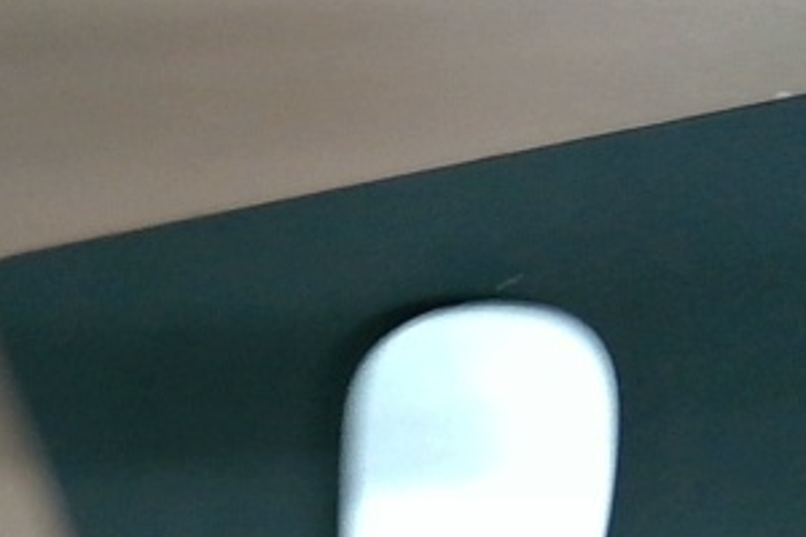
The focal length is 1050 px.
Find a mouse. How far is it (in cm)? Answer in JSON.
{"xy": [482, 422], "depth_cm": 22.8}
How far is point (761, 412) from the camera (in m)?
0.250
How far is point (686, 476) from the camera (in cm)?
25.9
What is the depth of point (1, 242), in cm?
22.2
